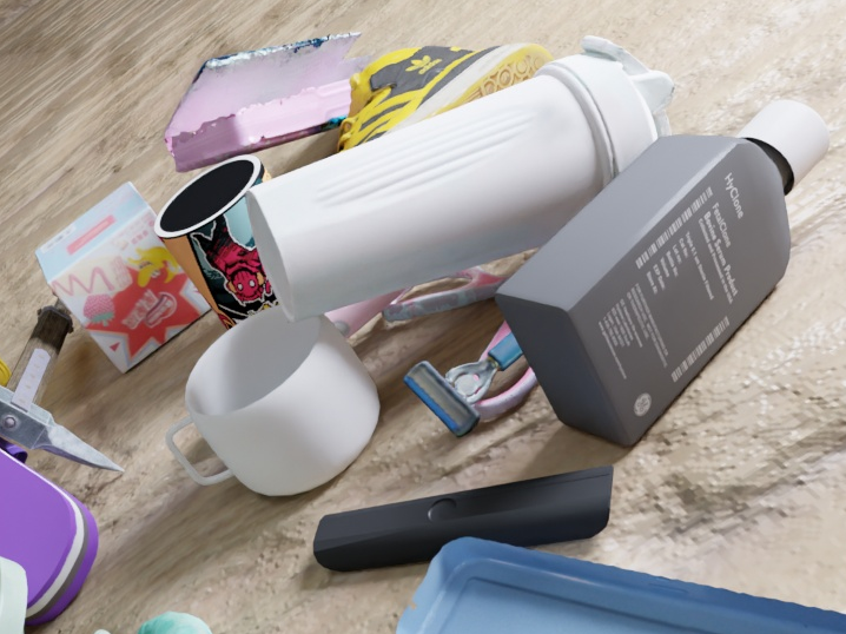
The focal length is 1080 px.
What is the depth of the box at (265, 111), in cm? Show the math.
Edge pixels: (167, 125), (365, 66)
Actual size across the line of sight: about 15.4 cm
Apparent size = sqrt((365 - 167)^2 + (125 - 66)^2) = 207 px
Distance from the camera = focal length * actual size / apparent size = 1080 * 15.4 / 207 = 80.3 cm
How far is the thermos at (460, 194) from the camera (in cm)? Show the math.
Edge pixels: (266, 275), (671, 92)
Actual size across the line of sight: about 23.0 cm
Apparent size = sqrt((671 - 266)^2 + (275 - 92)^2) = 444 px
Distance from the camera = focal length * actual size / apparent size = 1080 * 23.0 / 444 = 55.9 cm
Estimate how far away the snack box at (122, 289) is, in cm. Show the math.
Edge pixels: (78, 217), (169, 341)
Actual size across the line of sight: about 11.5 cm
Apparent size = sqrt((169 - 78)^2 + (341 - 217)^2) = 154 px
Distance from the camera = focal length * actual size / apparent size = 1080 * 11.5 / 154 = 80.6 cm
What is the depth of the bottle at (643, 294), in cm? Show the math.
Edge pixels: (545, 394), (822, 118)
Actual size across the line of sight: about 17.8 cm
Apparent size = sqrt((822 - 545)^2 + (394 - 118)^2) = 391 px
Distance from the camera = focal length * actual size / apparent size = 1080 * 17.8 / 391 = 49.2 cm
